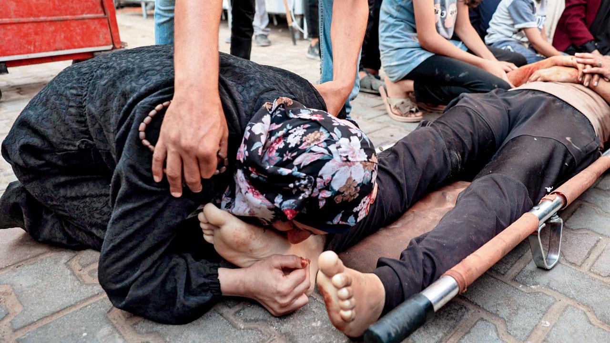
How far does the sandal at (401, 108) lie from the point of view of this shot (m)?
2.262m.
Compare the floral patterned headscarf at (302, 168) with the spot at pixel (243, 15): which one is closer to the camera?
The floral patterned headscarf at (302, 168).
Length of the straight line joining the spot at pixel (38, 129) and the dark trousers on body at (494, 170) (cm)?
88.5cm.
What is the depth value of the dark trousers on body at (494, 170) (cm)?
132.0cm.
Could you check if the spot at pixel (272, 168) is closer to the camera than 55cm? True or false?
False.
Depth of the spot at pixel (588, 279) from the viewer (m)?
1.219m.
